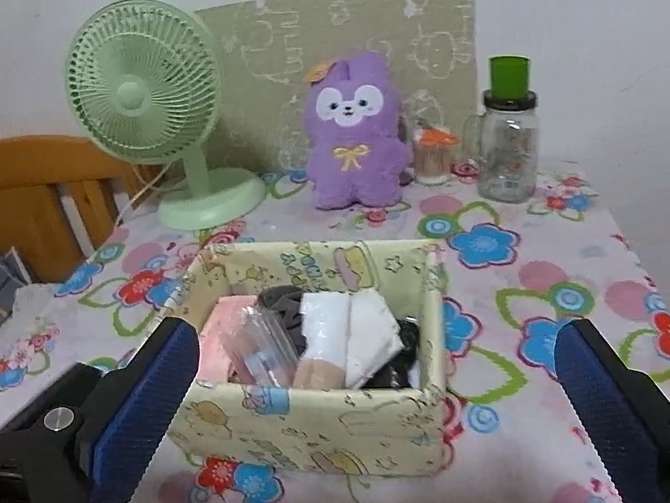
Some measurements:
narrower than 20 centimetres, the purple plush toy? yes
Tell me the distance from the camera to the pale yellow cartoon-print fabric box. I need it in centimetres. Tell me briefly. Around 23.7 centimetres.
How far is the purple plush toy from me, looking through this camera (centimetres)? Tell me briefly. Around 58.3 centimetres.
